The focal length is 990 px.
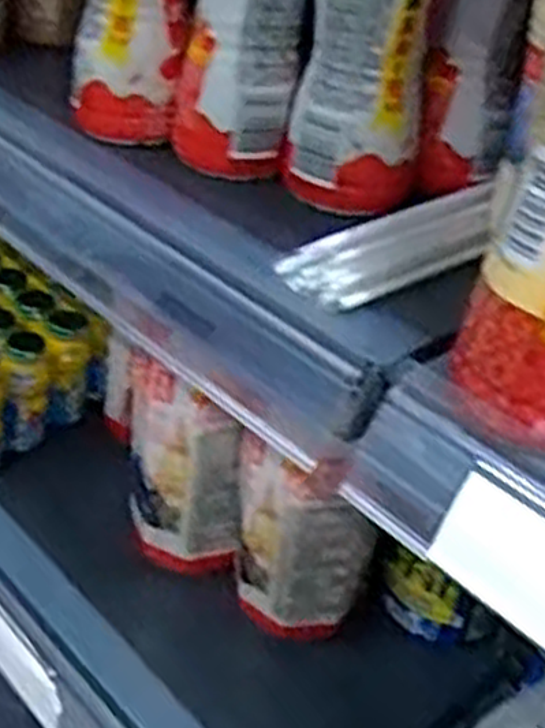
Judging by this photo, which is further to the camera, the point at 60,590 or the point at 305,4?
the point at 60,590

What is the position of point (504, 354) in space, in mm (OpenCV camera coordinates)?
(77, -4, 331)

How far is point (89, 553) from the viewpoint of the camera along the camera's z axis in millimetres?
813

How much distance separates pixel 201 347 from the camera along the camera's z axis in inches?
22.06

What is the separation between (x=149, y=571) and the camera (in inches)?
32.22

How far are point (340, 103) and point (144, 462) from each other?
32.4 cm

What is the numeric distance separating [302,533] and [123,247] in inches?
8.19

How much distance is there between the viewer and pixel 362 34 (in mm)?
440

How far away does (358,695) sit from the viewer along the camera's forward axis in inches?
31.30

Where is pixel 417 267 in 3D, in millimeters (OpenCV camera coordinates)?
(60, -41, 412)

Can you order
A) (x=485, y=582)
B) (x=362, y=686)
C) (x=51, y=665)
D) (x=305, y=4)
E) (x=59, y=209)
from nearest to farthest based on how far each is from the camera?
1. (x=485, y=582)
2. (x=305, y=4)
3. (x=59, y=209)
4. (x=51, y=665)
5. (x=362, y=686)

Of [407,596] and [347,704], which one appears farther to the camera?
[347,704]

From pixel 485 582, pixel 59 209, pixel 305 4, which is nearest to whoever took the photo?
pixel 485 582

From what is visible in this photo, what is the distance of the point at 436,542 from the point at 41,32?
1.473 ft

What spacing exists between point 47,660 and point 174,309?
0.251 meters

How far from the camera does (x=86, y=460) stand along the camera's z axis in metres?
0.806

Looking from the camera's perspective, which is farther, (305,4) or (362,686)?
(362,686)

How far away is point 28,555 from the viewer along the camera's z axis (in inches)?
31.72

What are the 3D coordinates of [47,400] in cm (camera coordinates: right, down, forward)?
(-18.3, 3.0, 79.9)

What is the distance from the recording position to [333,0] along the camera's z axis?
0.436 meters

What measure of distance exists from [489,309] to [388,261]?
0.080 metres

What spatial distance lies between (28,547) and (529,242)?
1.945 feet

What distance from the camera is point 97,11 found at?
1.590 feet
